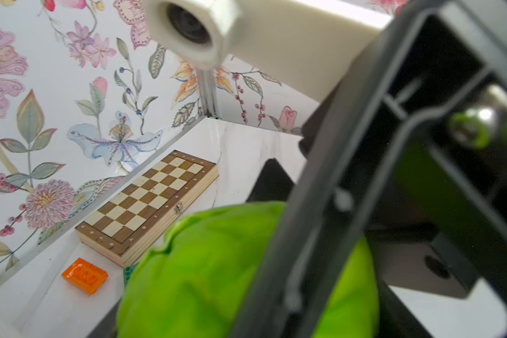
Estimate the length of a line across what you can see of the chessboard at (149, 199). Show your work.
True size ≈ 24.0 cm
Opposite edges: (98, 251), (193, 156)
Apparent size = √((193 - 98)² + (251 - 156)²) = 134 px
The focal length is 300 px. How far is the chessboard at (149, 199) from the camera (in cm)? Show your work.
Distance = focal length × true size / apparent size = 300 × 24.0 / 134 = 53.7 cm
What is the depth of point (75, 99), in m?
0.586
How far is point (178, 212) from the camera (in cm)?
54.9
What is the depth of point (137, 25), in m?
0.679
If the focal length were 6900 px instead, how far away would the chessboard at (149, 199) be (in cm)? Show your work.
Distance = focal length × true size / apparent size = 6900 × 24.0 / 134 = 1235.8 cm
